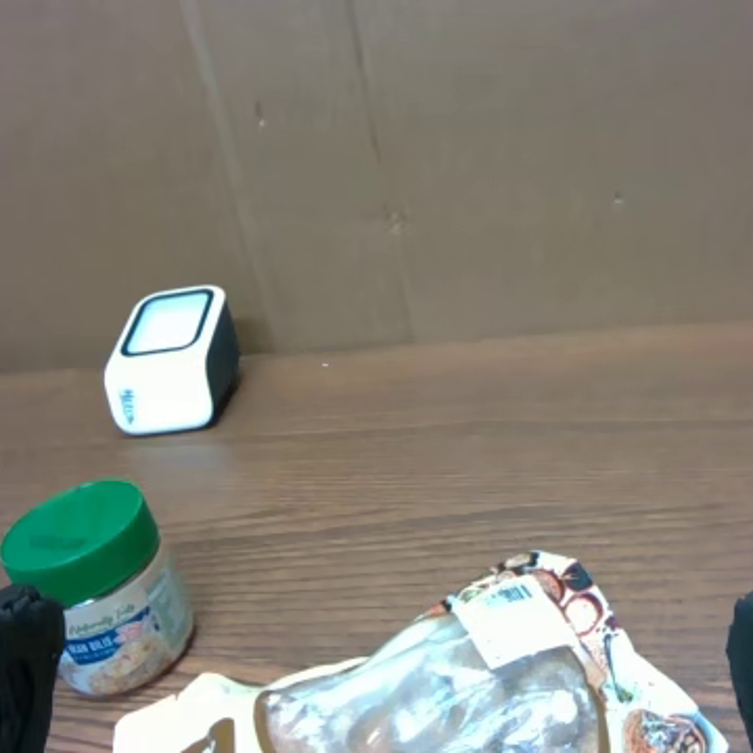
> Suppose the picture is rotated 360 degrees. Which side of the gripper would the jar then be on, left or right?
Left.
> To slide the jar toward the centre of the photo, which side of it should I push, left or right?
Left.
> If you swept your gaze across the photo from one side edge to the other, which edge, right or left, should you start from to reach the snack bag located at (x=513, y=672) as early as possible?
Right.
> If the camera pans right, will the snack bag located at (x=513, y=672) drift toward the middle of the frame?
Yes.
